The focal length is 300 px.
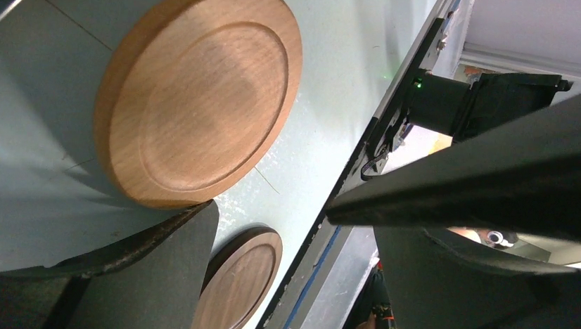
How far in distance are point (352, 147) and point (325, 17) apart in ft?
0.489

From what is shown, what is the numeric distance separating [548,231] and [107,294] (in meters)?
0.081

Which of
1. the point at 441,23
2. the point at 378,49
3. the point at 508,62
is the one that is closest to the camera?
the point at 378,49

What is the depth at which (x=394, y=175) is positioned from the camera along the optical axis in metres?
0.073

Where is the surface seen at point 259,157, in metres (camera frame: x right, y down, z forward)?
(-0.015, -0.003, 0.150)

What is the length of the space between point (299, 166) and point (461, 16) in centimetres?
44.1

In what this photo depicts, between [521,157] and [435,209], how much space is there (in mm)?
15

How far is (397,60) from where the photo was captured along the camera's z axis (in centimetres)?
31.3

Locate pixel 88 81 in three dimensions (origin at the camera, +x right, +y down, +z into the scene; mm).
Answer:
(-58, -24, 86)

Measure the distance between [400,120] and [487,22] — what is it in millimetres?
393

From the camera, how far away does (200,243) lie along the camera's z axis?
12.7cm

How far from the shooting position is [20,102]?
7.6 cm

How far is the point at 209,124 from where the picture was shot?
4.26 inches

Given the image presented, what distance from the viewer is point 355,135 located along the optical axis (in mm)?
293

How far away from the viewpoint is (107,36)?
86 mm

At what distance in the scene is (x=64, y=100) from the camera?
0.083m

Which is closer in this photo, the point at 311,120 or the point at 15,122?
the point at 15,122

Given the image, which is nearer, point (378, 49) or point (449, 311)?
point (449, 311)

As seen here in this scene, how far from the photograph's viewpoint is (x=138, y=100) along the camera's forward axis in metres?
0.080

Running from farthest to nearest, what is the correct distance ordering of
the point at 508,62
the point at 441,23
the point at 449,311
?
1. the point at 508,62
2. the point at 441,23
3. the point at 449,311

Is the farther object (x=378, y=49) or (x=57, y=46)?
(x=378, y=49)

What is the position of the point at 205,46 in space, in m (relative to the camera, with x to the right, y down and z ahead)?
(-0.025, -0.034, 0.088)

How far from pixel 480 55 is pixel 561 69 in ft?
0.464
